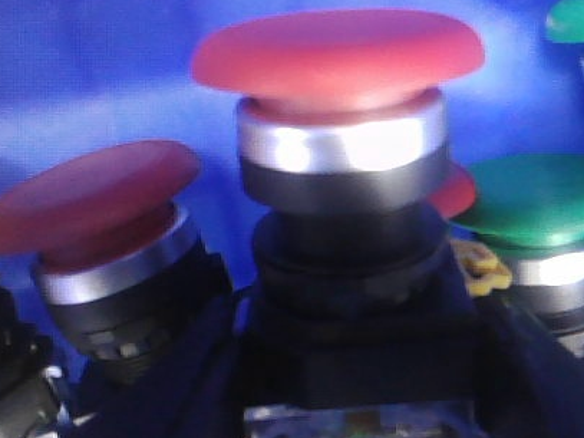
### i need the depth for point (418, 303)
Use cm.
10.2 cm.

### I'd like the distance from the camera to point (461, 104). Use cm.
14.9 cm.

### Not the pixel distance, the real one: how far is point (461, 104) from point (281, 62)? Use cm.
7.5 cm.

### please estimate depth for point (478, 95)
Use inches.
5.9 in.

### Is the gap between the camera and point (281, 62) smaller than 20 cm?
Yes.

